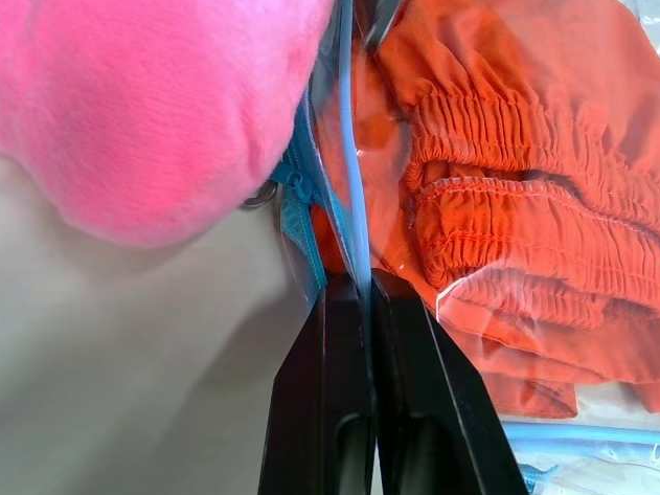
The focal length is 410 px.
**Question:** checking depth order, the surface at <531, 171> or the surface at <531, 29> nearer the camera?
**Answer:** the surface at <531, 171>

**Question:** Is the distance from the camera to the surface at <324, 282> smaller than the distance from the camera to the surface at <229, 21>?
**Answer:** no

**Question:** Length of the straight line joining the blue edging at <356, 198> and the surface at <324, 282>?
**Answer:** 21 millimeters

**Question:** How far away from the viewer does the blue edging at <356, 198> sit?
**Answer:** 95 millimeters

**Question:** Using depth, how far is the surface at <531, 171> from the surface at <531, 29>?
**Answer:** 55 millimeters

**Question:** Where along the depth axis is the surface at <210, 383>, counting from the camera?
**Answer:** 95 millimeters

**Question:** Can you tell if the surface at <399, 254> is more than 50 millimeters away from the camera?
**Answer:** yes

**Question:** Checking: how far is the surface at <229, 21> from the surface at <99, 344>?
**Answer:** 73 millimeters

